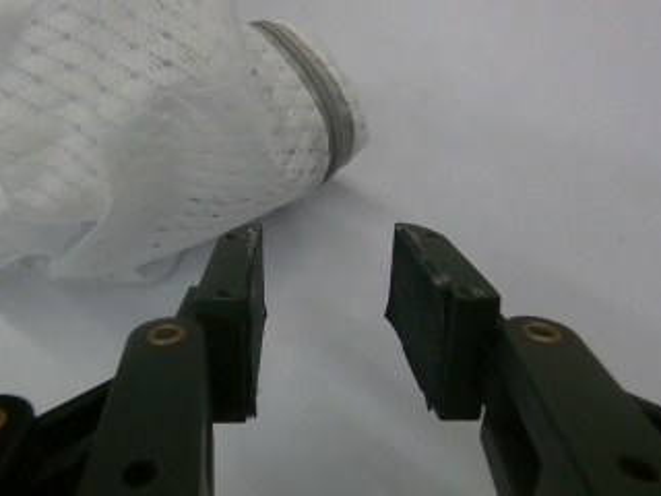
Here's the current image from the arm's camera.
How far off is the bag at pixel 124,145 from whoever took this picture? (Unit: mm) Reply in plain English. Roughly 101 mm.
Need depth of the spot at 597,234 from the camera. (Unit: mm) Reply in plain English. It's 154 mm away.
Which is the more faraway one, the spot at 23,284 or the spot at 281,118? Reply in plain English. the spot at 23,284
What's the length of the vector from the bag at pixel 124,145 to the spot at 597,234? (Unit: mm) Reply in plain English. ~148 mm
